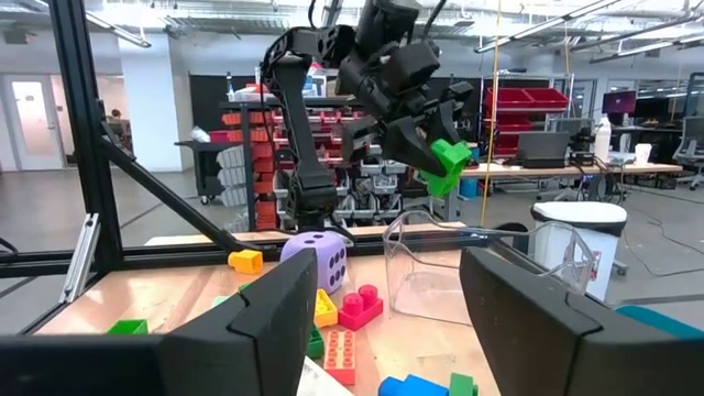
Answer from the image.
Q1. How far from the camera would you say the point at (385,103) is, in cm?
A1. Depth: 41.1cm.

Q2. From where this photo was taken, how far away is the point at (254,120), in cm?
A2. I'd say 251.2cm.

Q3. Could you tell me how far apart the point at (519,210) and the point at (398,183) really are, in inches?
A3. About 85.9in, straight-line.

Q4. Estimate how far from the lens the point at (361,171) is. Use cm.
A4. It's 229.2cm away.

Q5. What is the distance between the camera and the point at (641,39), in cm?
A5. The depth is 492.5cm.

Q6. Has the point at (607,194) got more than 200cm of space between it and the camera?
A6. yep

